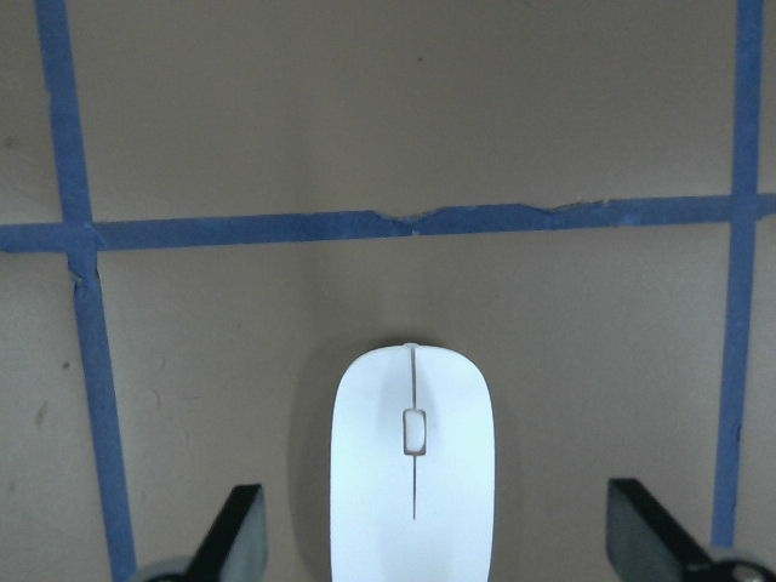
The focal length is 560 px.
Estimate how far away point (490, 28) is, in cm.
19.4
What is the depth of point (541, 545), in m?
0.228
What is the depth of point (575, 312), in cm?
21.2
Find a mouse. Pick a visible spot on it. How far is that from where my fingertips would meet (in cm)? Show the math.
Where the fingertips would meet: pixel (431, 494), depth ≈ 16.0 cm
Mouse: pixel (414, 441), depth ≈ 19.4 cm
Ahead = object depth − fingertip depth = 19.4 − 16.0 = 3.4 cm
Right of the fingertips ≈ -0.4 cm
Down from the fingertips ≈ -0.6 cm
Total distance = √(ahead² + right² + down²) = √(3.4² + (-0.4)² + (-0.6)²) = 3.5 cm
